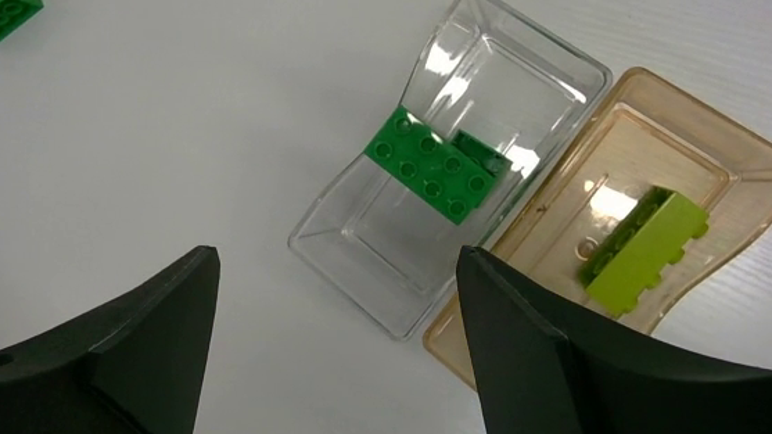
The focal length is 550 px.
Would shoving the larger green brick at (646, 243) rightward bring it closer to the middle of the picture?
no
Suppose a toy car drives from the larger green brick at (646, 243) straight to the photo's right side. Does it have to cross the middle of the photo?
no
